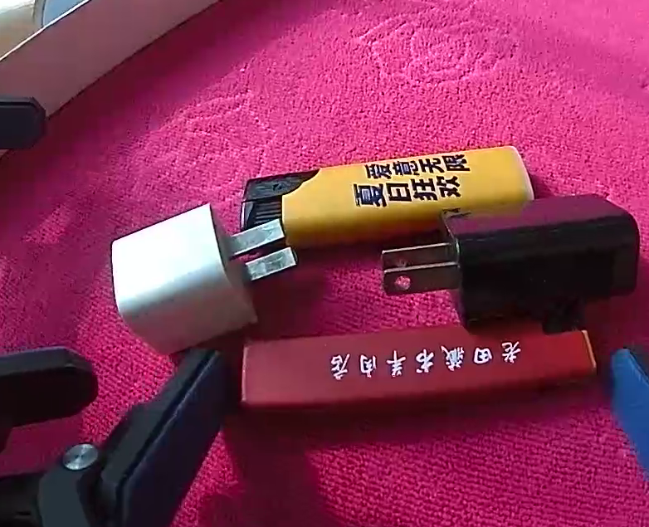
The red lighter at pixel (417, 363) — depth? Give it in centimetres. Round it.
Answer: Roughly 11 cm
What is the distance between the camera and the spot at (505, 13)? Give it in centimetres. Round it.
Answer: Roughly 19 cm
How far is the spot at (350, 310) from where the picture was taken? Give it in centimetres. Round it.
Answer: Roughly 13 cm
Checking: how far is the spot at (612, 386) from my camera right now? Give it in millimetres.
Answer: Roughly 101 mm
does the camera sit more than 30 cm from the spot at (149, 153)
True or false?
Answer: False
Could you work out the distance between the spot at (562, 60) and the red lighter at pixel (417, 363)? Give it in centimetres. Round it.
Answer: Roughly 13 cm
